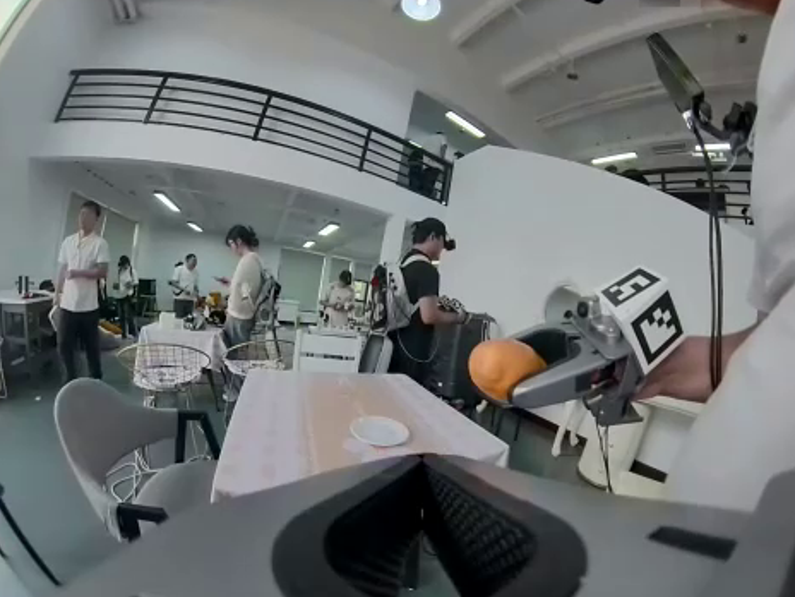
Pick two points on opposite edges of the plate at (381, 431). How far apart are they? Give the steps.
Physical size ≈ 15.3 cm
Opposite edges: (350, 431), (408, 431)
Size in the image = 408 - 350 = 58 px
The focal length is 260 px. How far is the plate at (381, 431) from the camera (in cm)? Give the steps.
Depth = focal length × physical size / size in the image = 260 × 15.3 / 58 = 68.6 cm
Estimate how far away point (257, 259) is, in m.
1.843
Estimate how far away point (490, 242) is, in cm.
339.2
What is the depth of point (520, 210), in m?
3.032
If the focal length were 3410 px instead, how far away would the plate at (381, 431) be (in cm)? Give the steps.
Depth = focal length × physical size / size in the image = 3410 × 15.3 / 58 = 899.5 cm
